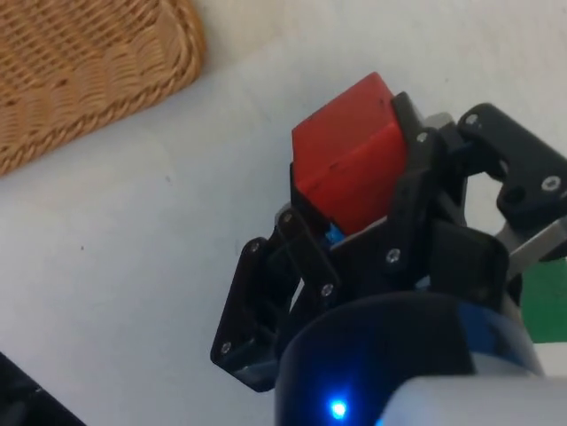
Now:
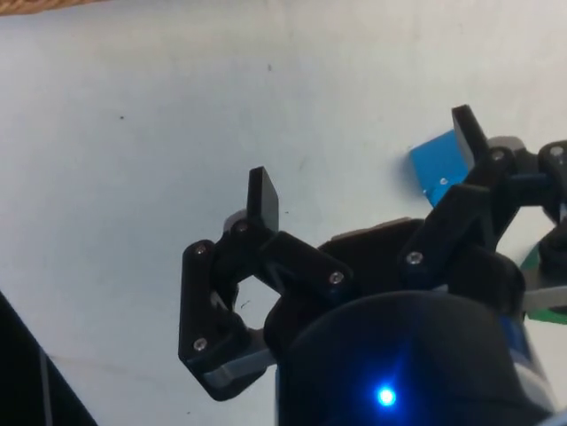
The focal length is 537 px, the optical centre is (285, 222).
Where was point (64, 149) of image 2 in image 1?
[54, 282]
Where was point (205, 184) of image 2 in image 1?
[167, 283]
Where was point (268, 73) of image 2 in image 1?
[170, 182]
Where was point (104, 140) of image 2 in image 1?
[78, 268]
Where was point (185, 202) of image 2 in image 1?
[160, 302]
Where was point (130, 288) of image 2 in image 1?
[154, 385]
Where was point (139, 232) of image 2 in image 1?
[138, 335]
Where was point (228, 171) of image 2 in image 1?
[180, 268]
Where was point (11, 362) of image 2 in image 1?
out of view
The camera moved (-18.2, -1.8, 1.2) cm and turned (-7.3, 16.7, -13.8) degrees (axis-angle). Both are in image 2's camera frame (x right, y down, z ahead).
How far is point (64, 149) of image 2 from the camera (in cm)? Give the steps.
Same point in image 1: (54, 282)
Lens distortion: small
Without the rotation = (54, 282) rotated by (7.3, -16.7, 13.8) degrees = (-165, 129)
Shift in x = -165 - 64 = -229 px
Pixels from centre = -165 - 285 = -450 px
Depth = (focal length · move right - pixels from centre · move ahead) / shift = (537 · (-18.2) - (-450) · 1.2) / (-229) = (-9773.4 - (-540)) / (-229) = -9233.4 / (-229) = 40.3 cm
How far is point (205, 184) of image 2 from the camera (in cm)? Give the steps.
Same point in image 1: (167, 283)
Lens distortion: small
Without the rotation = (167, 283) rotated by (7.3, -16.7, 13.8) degrees = (-16, 164)
Shift in x = -16 - 205 = -221 px
Pixels from centre = -16 - 285 = -301 px
Depth = (focal length · move right - pixels from centre · move ahead) / shift = (537 · (-18.2) - (-301) · 1.2) / (-221) = (-9773.4 - (-361.2)) / (-221) = -9412.2 / (-221) = 42.6 cm
